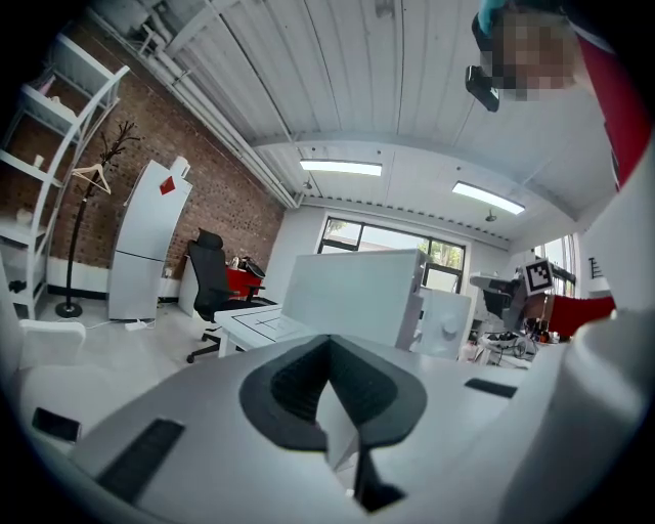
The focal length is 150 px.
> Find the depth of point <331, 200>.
Approx. 345 cm
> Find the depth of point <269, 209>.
Approx. 320 cm
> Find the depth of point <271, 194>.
Approx. 313 cm
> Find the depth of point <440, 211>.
Approx. 262 cm
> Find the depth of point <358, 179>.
Approx. 255 cm
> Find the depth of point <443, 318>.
Approx. 29 cm
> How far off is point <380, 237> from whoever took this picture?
Approx. 346 cm
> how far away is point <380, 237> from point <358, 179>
Approx. 145 cm
